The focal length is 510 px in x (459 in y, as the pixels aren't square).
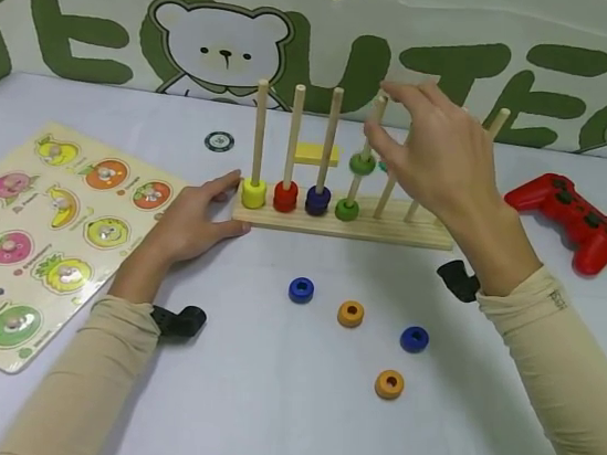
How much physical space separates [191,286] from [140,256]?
8.2 cm

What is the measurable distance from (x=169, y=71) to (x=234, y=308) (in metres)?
0.390

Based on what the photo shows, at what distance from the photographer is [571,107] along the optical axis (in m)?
0.693

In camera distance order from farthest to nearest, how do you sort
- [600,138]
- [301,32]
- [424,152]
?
[600,138], [301,32], [424,152]

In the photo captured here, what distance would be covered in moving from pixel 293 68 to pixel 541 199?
37.7 centimetres

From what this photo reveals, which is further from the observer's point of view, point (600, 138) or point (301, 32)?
point (600, 138)

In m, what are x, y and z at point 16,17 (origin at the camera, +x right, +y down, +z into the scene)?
(-0.366, -0.299, 0.664)

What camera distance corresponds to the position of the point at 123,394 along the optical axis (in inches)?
17.29

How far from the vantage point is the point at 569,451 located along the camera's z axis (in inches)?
14.51

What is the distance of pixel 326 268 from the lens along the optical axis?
1.972ft

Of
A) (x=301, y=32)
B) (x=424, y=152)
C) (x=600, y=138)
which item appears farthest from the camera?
(x=600, y=138)

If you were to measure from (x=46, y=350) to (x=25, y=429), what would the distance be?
13.8 cm

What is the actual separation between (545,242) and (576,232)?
4.2 cm

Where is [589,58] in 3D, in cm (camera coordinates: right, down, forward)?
(34.9, -22.9, 61.1)

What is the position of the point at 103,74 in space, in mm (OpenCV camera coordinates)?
(-281, -241, 730)

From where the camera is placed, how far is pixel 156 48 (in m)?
0.683

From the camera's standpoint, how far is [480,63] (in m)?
0.635

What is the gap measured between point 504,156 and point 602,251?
210mm

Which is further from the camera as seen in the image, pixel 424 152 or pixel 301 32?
pixel 301 32

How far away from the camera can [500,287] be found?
38.3 centimetres

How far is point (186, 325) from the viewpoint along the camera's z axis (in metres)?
0.509

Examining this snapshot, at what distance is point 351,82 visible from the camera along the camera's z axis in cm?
67.9
